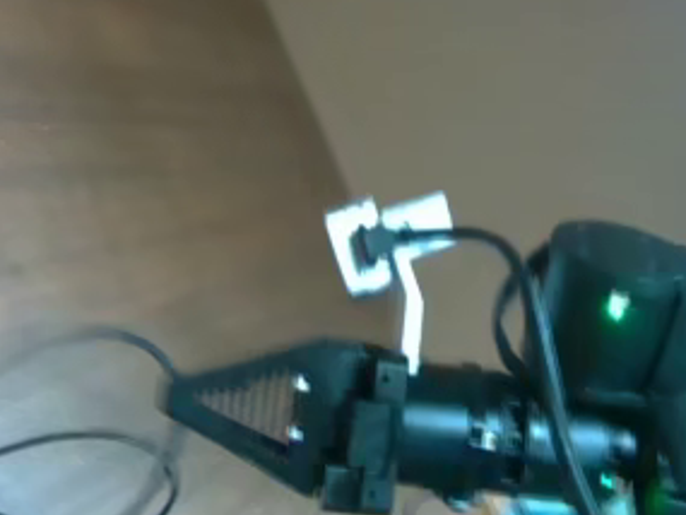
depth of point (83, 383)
Looks like 48.5 cm.
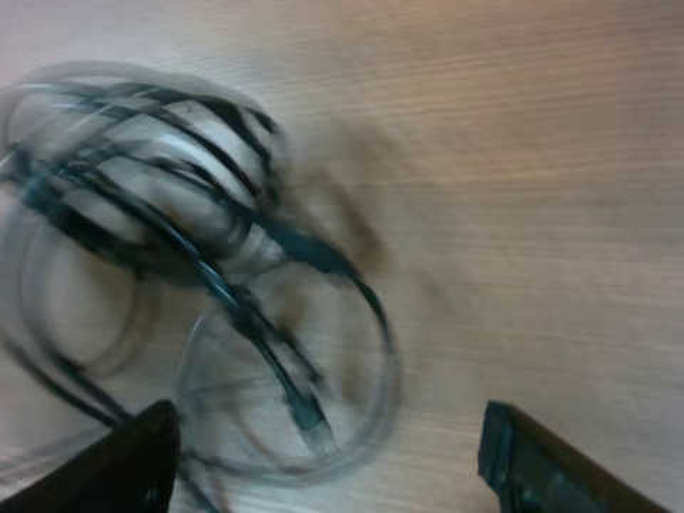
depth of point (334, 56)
Looks like 18.0 cm.
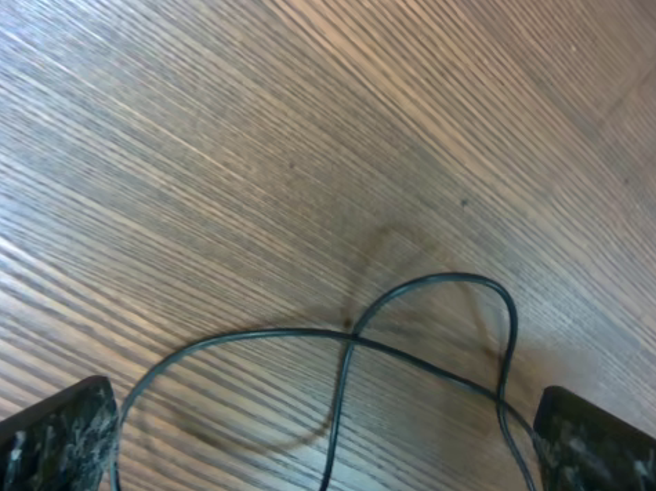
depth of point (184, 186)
Looks like 16.8 cm.
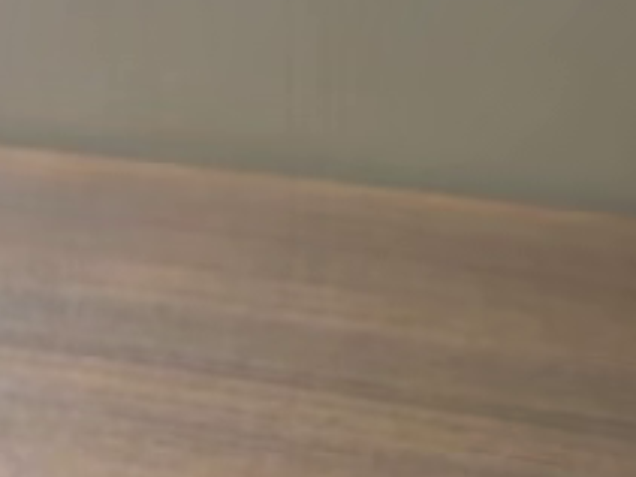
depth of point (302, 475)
Looks like 39.7 cm.
